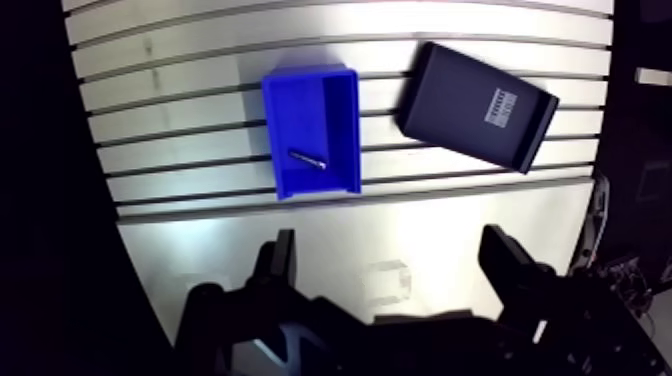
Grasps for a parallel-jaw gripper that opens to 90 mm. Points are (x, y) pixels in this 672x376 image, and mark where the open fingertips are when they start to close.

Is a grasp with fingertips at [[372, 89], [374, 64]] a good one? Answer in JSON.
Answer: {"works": false, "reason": "misses"}

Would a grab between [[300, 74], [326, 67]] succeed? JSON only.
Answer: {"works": false, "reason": "too_narrow"}

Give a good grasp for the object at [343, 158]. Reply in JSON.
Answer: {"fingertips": [[326, 111], [371, 111]]}

